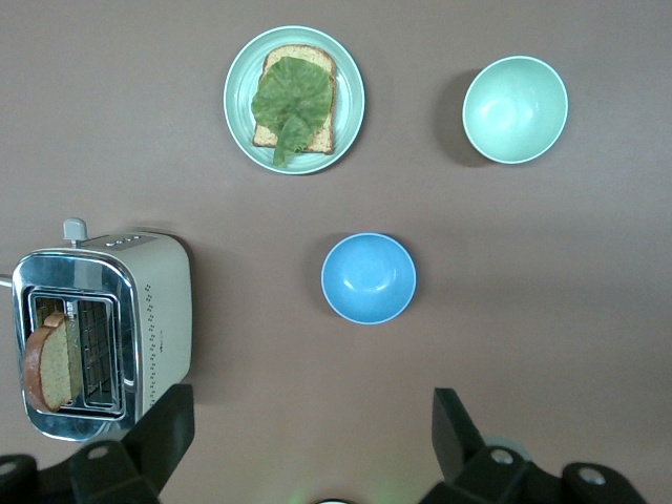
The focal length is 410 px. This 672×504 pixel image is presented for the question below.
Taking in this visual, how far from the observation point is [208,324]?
66.9cm

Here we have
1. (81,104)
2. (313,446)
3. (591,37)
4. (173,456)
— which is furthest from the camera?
(313,446)

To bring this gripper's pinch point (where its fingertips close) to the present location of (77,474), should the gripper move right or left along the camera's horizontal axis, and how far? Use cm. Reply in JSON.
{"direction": "left", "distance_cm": 5.3}

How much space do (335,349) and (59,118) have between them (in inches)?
21.98

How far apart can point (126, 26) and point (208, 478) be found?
749mm

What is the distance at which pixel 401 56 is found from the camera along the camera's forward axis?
0.57 m

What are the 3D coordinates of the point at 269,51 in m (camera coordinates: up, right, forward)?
(0.288, -0.099, 0.570)

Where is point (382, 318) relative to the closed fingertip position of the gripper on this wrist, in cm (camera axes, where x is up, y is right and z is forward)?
(-3.0, 7.4, 43.8)

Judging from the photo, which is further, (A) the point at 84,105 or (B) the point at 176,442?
(A) the point at 84,105

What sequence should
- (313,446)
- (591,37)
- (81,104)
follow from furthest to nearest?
(313,446) > (81,104) > (591,37)

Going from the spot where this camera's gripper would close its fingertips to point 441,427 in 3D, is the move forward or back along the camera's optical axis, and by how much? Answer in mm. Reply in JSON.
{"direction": "back", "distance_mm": 28}

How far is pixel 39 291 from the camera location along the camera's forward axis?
46.5cm

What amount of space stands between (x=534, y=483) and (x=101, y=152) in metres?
0.70

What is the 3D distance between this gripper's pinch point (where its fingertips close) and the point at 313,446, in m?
0.60

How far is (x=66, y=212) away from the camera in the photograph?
64.4 centimetres

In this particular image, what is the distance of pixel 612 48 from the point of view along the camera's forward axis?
560mm

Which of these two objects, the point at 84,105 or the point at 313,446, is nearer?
the point at 84,105

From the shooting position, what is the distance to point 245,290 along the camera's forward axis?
655 millimetres

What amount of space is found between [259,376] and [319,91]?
0.46 m

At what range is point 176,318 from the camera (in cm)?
59.2

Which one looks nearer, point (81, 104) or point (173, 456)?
point (173, 456)

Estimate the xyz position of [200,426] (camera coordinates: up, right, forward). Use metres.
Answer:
(-0.297, -0.243, 0.706)

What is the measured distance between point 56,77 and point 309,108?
0.39 metres

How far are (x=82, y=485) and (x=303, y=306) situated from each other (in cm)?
56.5

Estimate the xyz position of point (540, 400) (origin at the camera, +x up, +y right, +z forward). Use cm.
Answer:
(-23.6, 33.0, 66.3)

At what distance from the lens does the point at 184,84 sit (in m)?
0.60

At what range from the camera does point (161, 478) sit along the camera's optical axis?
12.6 centimetres
